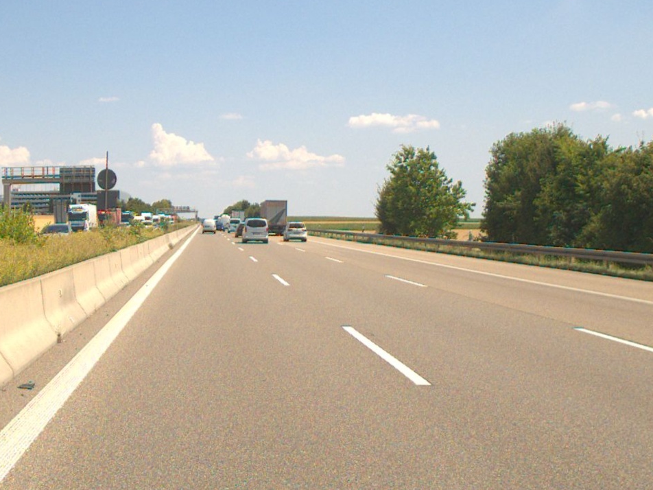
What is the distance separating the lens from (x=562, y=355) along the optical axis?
1385cm

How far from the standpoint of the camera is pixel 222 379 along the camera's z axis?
11.2m

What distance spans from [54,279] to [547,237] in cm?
3952

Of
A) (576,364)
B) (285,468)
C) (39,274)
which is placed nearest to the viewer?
(285,468)

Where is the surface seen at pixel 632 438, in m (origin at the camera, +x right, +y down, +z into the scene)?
(2.25, 1.36, 8.42)

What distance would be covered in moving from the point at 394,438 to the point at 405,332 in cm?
826

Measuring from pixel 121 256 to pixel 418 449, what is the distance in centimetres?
2124

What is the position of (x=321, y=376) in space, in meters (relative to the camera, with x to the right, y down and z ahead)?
(-0.06, 1.29, 11.50)

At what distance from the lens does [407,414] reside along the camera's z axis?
9.16m

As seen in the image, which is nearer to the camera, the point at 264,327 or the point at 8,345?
the point at 8,345

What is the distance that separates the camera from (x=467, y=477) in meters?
7.03

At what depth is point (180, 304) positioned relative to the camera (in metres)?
21.4

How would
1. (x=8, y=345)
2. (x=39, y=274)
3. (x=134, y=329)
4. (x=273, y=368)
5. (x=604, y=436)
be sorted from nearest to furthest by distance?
1. (x=604, y=436)
2. (x=8, y=345)
3. (x=273, y=368)
4. (x=39, y=274)
5. (x=134, y=329)

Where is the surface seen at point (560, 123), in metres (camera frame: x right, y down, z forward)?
(11.32, -5.62, 54.85)

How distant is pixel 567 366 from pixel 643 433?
419 centimetres

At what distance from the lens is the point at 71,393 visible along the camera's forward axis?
10.1 m

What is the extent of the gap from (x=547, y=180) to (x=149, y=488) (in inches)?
1843

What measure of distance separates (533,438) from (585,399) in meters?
2.22

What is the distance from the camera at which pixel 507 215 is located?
200 ft

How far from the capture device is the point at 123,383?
10.7m

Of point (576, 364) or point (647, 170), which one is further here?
point (647, 170)

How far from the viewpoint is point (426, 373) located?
12.0 m
